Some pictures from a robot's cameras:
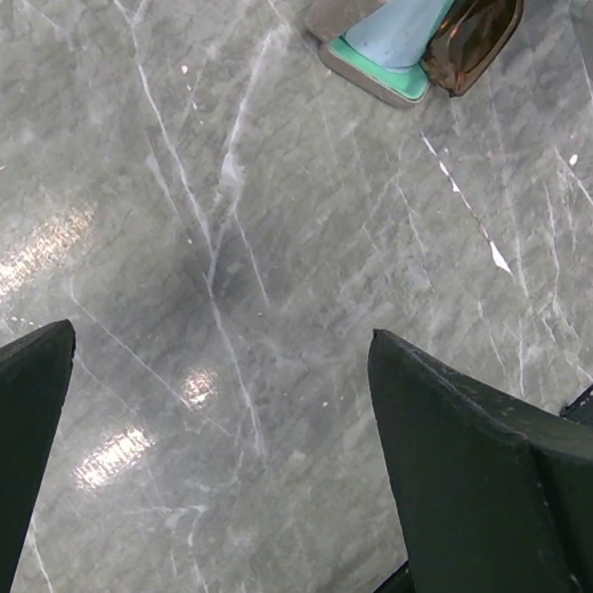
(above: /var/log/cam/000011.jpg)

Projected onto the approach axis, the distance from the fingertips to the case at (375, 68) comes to 0.207 m.
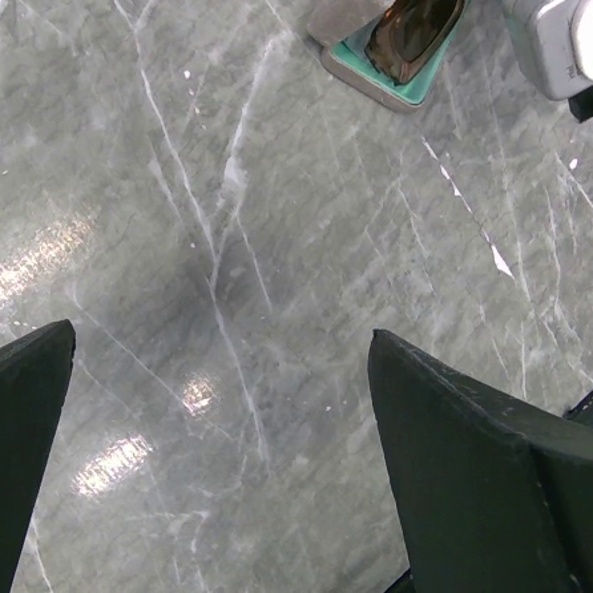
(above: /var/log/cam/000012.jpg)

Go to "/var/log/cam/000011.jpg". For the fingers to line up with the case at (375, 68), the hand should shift 0.082 m to the right.
